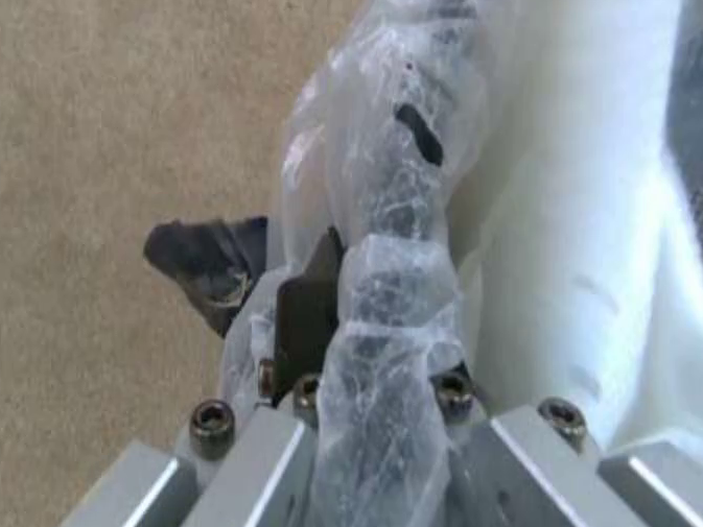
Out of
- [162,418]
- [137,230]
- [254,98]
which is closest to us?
[162,418]

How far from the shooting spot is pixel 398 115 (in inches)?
4.67

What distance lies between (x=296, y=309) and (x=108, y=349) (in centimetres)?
32.2

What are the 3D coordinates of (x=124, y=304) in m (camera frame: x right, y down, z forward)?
(-0.188, 0.026, 0.409)

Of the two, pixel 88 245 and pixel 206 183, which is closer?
pixel 88 245

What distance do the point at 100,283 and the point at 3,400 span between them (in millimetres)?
97

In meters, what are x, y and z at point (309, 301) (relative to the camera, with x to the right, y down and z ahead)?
(-0.011, 0.007, 0.129)

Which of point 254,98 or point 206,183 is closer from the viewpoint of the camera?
point 206,183

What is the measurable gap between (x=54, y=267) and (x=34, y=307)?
2.9 cm

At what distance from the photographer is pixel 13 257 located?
0.384 metres

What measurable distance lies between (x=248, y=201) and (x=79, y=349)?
184 millimetres

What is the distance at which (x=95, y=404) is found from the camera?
373 millimetres

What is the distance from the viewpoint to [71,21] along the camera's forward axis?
18.94 inches

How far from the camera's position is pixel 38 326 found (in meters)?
0.375

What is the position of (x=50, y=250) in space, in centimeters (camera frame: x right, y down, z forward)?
(-24.7, -0.8, 39.8)

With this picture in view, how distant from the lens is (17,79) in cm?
43.7

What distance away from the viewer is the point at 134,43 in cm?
50.1

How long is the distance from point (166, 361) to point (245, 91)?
9.44 inches

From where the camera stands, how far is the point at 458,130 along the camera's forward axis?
124mm

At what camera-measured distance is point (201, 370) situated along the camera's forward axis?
41.6cm

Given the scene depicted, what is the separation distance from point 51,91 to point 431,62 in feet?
1.461

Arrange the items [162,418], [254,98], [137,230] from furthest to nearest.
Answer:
[254,98]
[137,230]
[162,418]

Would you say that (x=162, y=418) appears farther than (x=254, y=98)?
No
